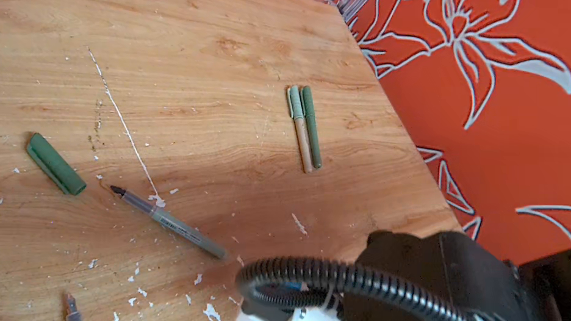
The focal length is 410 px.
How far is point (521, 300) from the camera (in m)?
0.199
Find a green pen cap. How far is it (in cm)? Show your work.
Position in the image: (40, 150)
Endpoints: (30, 140), (80, 193)
Size in pixels = √((80 − 30)² + (193 − 140)²) = 73 px
Real size ≈ 5.7 cm
Distance from the camera = focal length × real size / size in pixels = 410 × 5.7 / 73 = 32.0 cm
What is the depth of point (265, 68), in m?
0.605
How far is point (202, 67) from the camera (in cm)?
52.2
